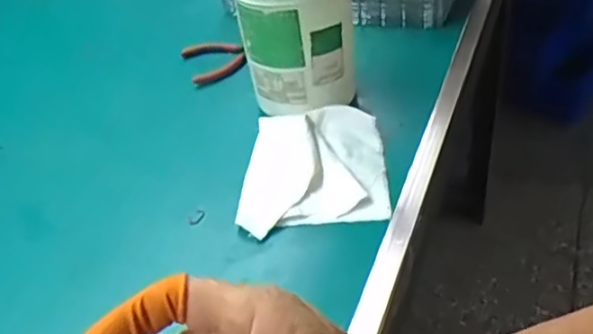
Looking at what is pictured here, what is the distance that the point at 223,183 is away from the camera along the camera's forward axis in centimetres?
50.7

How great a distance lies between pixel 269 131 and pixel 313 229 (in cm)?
12.5

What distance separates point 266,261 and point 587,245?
108.9 cm

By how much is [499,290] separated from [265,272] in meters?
0.95

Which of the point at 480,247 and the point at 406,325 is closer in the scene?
the point at 406,325

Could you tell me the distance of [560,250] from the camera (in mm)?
1304

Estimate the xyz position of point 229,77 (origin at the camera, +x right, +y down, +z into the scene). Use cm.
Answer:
(-7.2, -9.5, 64.1)

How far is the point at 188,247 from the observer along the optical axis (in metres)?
0.47

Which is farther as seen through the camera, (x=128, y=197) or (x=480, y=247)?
(x=480, y=247)

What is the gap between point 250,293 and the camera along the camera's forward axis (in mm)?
245

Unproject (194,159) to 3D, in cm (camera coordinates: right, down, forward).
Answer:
(-9.2, -0.6, 54.0)

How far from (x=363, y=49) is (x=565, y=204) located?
0.97 meters

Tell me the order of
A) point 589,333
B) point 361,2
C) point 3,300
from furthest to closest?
1. point 361,2
2. point 3,300
3. point 589,333

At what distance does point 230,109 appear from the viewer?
59.0 cm

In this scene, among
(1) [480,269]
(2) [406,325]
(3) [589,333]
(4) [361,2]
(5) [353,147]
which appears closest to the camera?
(3) [589,333]

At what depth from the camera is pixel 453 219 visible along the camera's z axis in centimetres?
139.9

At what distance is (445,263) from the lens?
1.28 m

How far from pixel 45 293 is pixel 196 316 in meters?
0.26

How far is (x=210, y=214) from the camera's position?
48.6 cm

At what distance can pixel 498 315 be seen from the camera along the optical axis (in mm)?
1220

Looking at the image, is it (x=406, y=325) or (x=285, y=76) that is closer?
(x=285, y=76)

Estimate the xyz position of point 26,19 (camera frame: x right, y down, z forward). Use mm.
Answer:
(-563, -308, 1263)

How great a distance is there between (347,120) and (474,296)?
0.85 metres
